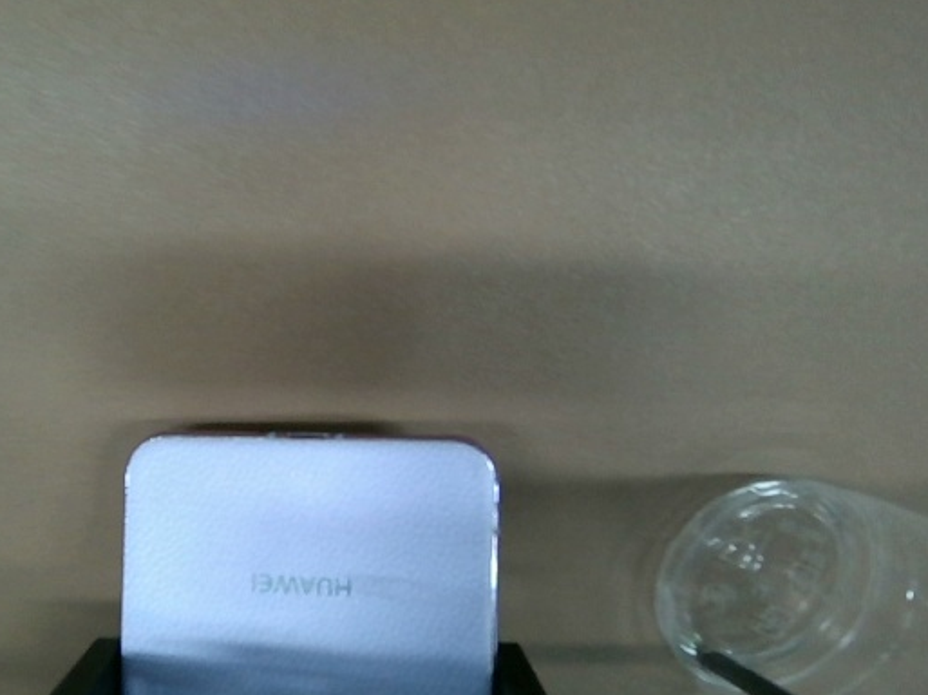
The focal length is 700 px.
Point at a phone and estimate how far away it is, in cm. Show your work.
Position in the image: (310, 576)
Opposite edges: (121, 637), (494, 644)
Size in the image = sqrt((494 - 121)**2 + (644 - 637)**2) = 373 px
True size ~ 7.3 cm
Distance from the camera = focal length * true size / size in the image = 700 * 7.3 / 373 = 13.7 cm
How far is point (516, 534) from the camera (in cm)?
17.2
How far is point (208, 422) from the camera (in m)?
0.156
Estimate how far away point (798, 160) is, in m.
0.158
